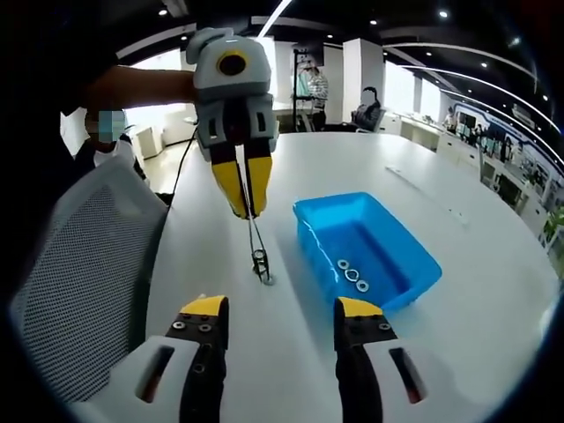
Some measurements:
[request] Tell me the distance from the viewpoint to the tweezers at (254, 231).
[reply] 10.8 in
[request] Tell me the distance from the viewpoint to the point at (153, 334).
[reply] 5.3 in
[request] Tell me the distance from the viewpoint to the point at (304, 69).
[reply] 61.0 in
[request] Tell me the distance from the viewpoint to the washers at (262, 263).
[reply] 8.9 in
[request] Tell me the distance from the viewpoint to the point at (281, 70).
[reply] 124.1 in
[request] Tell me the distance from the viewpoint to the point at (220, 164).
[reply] 5.6 in
